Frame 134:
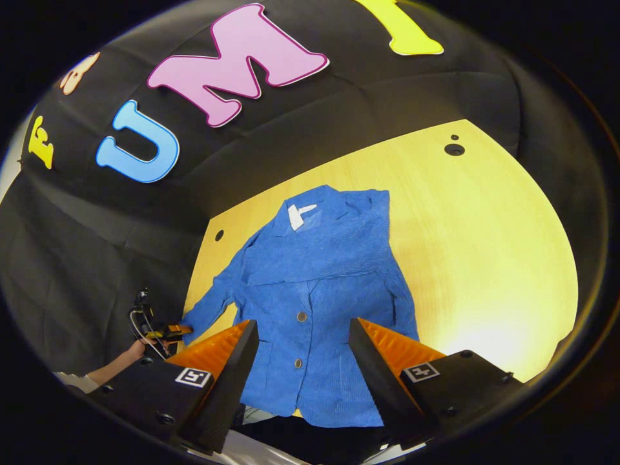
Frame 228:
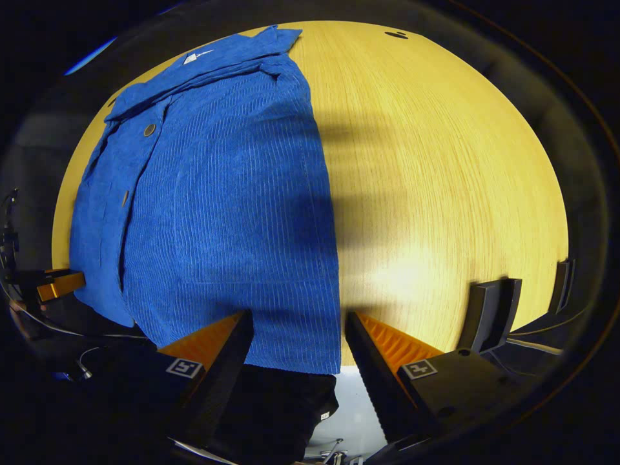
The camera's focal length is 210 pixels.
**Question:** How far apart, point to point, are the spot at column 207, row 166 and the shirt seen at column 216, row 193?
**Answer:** 3.3 centimeters

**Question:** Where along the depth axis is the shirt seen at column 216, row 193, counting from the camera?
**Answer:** 14.8 centimeters

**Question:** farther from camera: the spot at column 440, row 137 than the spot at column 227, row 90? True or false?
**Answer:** false

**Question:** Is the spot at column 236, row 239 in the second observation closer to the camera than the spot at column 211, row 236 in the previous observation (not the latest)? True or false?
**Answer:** true

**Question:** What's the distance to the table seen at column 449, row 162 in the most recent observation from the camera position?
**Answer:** 14.0 centimeters

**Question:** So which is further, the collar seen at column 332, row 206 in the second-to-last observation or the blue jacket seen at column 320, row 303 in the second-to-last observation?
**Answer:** the collar

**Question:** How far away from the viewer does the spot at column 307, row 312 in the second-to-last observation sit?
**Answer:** 37.1 centimeters

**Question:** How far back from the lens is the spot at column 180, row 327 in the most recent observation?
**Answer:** 13.6 centimeters

